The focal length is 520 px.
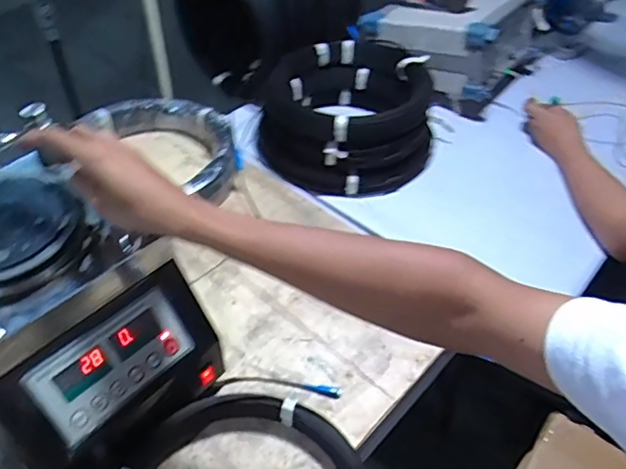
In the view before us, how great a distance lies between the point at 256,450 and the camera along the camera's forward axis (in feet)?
1.990

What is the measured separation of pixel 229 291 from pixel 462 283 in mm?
430

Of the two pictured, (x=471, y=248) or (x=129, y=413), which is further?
(x=471, y=248)

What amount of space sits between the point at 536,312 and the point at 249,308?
45.2 cm

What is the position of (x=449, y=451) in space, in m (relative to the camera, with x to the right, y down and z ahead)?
(0.307, 0.492, 1.198)

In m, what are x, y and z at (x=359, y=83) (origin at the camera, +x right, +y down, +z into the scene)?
(0.096, -0.316, 1.102)

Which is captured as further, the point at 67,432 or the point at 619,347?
the point at 67,432

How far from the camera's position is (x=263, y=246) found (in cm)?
43.2

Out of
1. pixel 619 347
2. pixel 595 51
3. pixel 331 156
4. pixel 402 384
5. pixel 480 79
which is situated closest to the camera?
pixel 619 347

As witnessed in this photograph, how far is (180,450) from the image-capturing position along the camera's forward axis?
60.4cm

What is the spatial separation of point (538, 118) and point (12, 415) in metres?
1.018

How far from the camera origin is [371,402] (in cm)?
65.6

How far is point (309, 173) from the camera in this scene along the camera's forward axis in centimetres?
96.1

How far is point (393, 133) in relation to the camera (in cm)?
91.3

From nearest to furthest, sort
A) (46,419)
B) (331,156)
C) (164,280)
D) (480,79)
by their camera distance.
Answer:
(46,419) → (164,280) → (331,156) → (480,79)

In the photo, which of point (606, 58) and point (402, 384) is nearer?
point (402, 384)

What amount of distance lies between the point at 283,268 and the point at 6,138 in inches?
14.43

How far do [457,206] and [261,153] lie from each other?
1.255ft

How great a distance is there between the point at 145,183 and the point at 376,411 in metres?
0.400

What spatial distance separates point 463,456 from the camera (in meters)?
1.187

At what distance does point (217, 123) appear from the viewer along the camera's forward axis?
0.951 m

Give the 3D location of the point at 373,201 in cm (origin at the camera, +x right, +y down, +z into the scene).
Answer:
(10.6, -5.9, 93.2)

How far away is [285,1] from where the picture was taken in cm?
103.6
